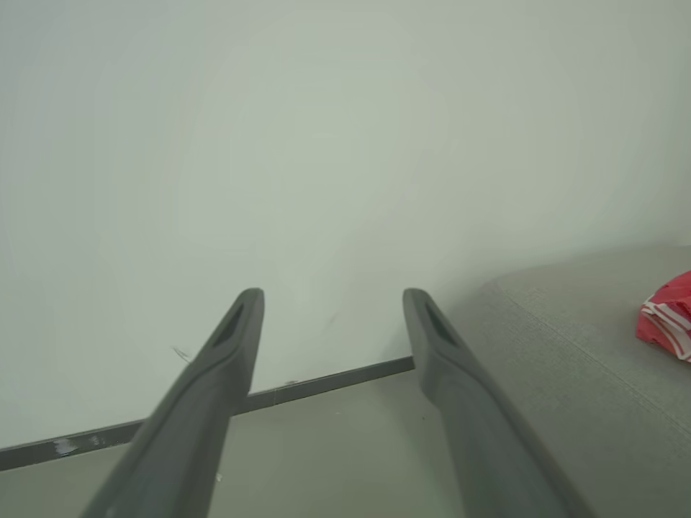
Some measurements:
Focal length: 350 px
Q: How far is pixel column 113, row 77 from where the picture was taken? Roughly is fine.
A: 329 millimetres, roughly.
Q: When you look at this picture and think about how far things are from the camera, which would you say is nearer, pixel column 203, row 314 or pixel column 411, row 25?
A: It's pixel column 411, row 25.
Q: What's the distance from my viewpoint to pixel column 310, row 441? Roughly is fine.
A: About 630 millimetres.
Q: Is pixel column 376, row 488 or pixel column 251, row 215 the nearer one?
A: Pixel column 251, row 215 is nearer.
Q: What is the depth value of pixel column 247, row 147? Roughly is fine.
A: Somewhere near 420 millimetres.
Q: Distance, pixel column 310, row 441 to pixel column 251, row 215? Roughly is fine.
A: Straight line: 424 millimetres.
